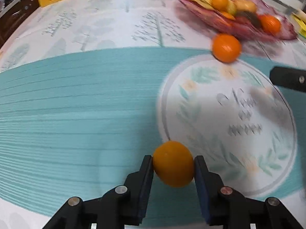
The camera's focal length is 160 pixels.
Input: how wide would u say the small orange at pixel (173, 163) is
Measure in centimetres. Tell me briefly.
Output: Roughly 3.0 cm.
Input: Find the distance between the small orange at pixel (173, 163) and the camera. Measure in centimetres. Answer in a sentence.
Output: It's 10.9 cm away.
